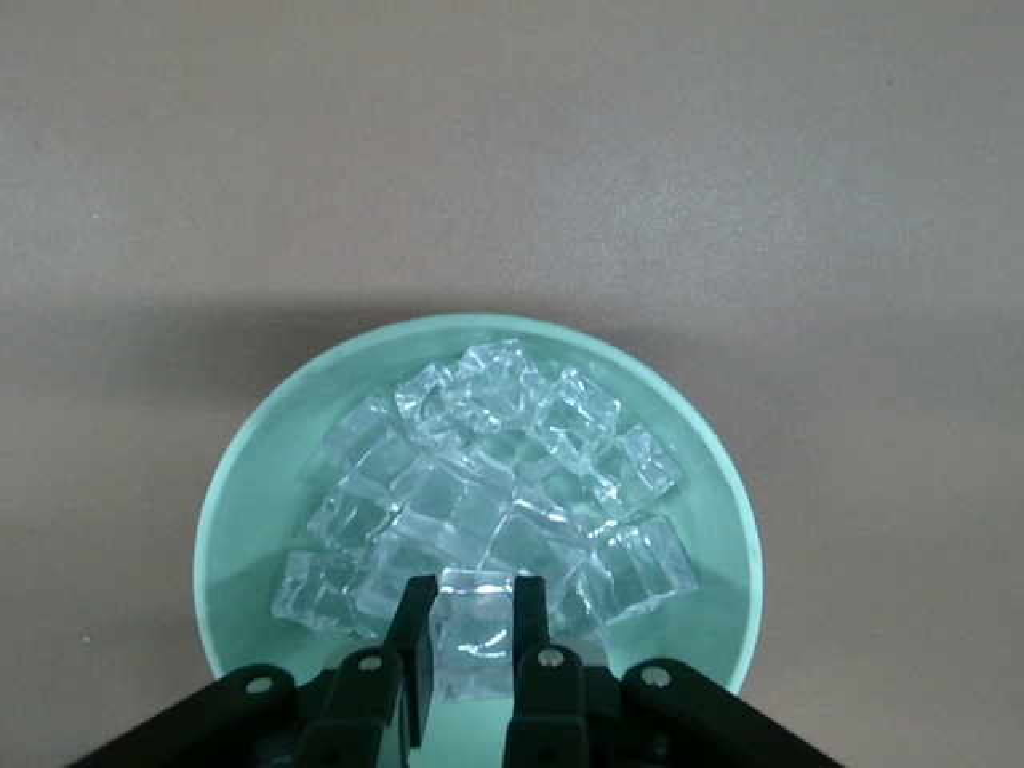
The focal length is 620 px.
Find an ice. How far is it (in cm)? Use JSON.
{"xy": [471, 615], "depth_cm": 15.1}
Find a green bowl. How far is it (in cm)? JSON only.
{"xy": [272, 479], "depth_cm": 15.8}
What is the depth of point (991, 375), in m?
0.186
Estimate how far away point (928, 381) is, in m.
0.187
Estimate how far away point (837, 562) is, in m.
0.196
